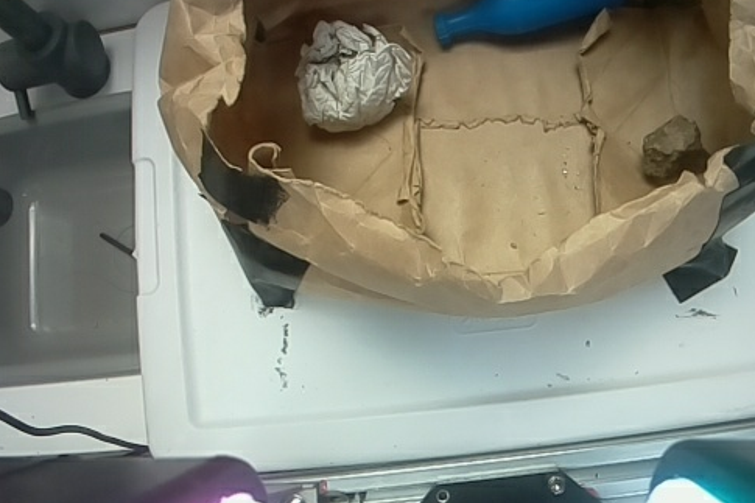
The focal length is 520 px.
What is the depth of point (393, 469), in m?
0.287
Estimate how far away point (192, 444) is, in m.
0.291
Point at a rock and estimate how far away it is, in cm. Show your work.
Position in the image: (673, 147)
Edges: (642, 161), (701, 137)
Span in the image = sqrt((701 - 642)^2 + (161 - 137)^2) = 64 px
True span ≈ 3.3 cm
Depth = focal length * true span / span in the image = 520 * 3.3 / 64 = 26.8 cm
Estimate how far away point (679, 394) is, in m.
0.286
